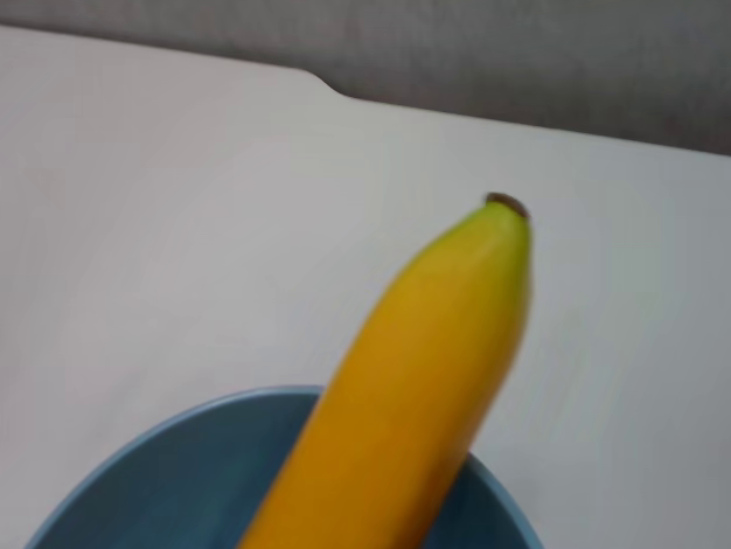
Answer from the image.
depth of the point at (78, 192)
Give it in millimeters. approximately 478 mm
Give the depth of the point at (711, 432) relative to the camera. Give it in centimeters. approximately 30.8 cm
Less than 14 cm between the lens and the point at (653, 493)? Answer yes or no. no
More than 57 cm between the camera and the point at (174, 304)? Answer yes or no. no
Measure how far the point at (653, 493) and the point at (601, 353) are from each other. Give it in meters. approximately 0.072 m
